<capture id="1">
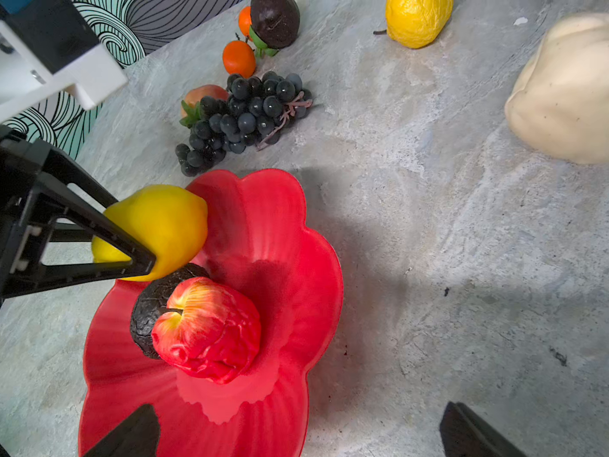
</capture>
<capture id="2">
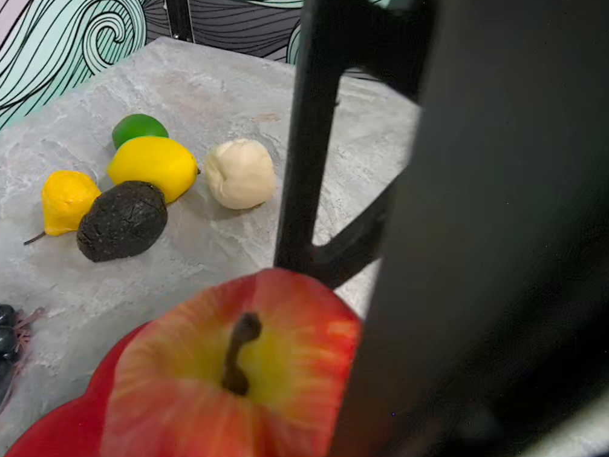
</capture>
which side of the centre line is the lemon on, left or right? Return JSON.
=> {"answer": "left"}
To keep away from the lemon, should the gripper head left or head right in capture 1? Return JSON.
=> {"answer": "left"}
